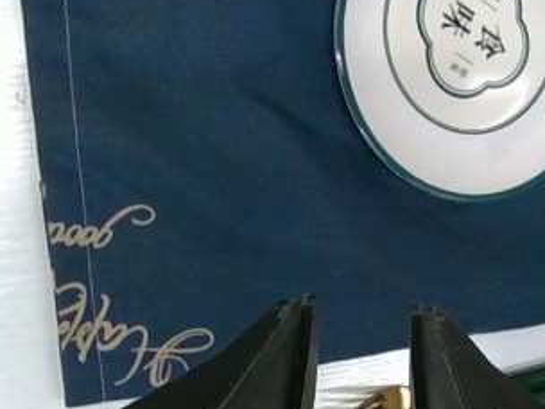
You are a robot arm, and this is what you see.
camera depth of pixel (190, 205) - 14.4 in
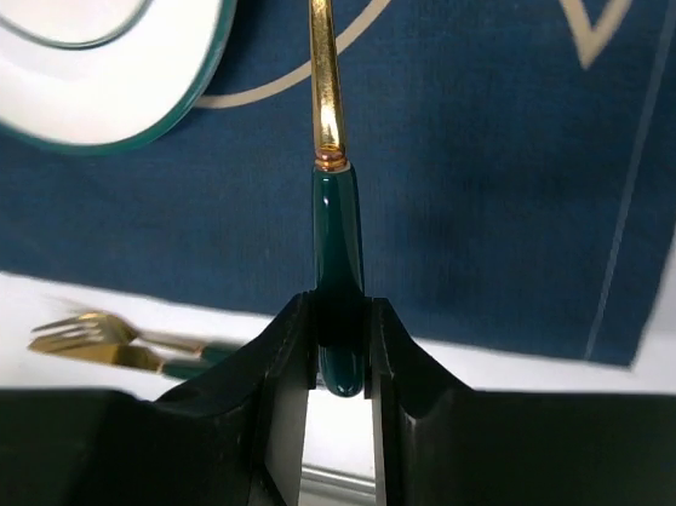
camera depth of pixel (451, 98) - 5.9 in
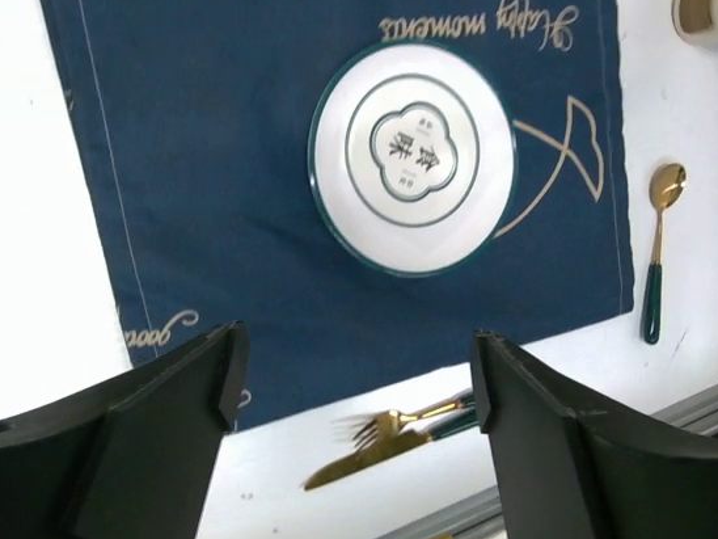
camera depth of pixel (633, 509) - 2.3 in
